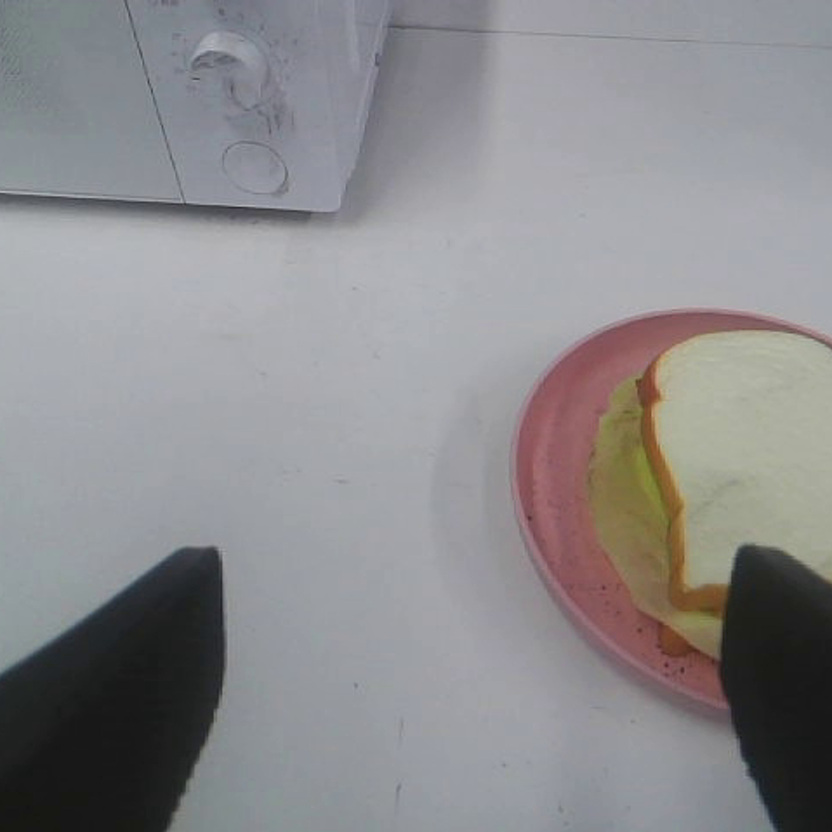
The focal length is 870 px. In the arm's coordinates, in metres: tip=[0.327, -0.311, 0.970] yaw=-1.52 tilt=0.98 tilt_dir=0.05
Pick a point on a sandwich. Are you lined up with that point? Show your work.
Sandwich: at (746, 438)
Where the gripper would land if it went straight down: below the picture
Error right in the picture ≈ 0.123 m
Error up in the picture ≈ 0.151 m
Picture right, in the arm's axes = (cos(yaw), sin(yaw)) = (cos(-1.52), sin(-1.52)) = (0.051, -0.999)
Picture up, in the arm's axes = (-sin(yaw), cos(yaw)) = (0.999, 0.051)
Move = error right × picture right + error up × picture up = 0.123 × (0.051, -0.999) + 0.151 × (0.999, 0.051) = (0.157, -0.115) m
New position = tip + move = (0.327, -0.311) + (0.157, -0.115) = (0.484, -0.426) m
Length of the move = √(0.157² + (-0.115)²) = 0.195 m
Lined up (within 0.02 m)? 0.195 ≥ 0.02, so no
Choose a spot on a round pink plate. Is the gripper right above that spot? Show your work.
Round pink plate: at (556, 429)
Where the gripper would land if it went straight down: below the picture
Error right in the picture ≈ 0.049 m
Error up in the picture ≈ 0.183 m
Picture right, in the arm's axes = (cos(yaw), sin(yaw)) = (cos(-1.52), sin(-1.52)) = (0.051, -0.999)
Picture up, in the arm's axes = (-sin(yaw), cos(yaw)) = (0.999, 0.051)
Move = error right × picture right + error up × picture up = 0.049 × (0.051, -0.999) + 0.183 × (0.999, 0.051) = (0.185, -0.040) m
New position = tip + move = (0.327, -0.311) + (0.185, -0.040) = (0.512, -0.351) m
Length of the move = √(0.185² + (-0.040)²) = 0.189 m
Lined up (within 0.02 m)? 0.189 ≥ 0.02, so no
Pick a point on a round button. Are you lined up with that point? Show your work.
Round button: at (256, 169)
Where the gripper would land if it went straight down: below the picture
Error right in the picture ≈ -0.115 m
Error up in the picture ≈ 0.341 m
Picture right, in the arm's axes = (cos(yaw), sin(yaw)) = (cos(-1.52), sin(-1.52)) = (0.051, -0.999)
Picture up, in the arm's axes = (-sin(yaw), cos(yaw)) = (0.999, 0.051)
Move = error right × picture right + error up × picture up = -0.115 × (0.051, -0.999) + 0.341 × (0.999, 0.051) = (0.335, 0.132) m
New position = tip + move = (0.327, -0.311) + (0.335, 0.132) = (0.662, -0.179) m
Length of the move = √(0.335² + 0.132²) = 0.360 m
Lined up (within 0.02 m)? 0.360 ≥ 0.02, so no
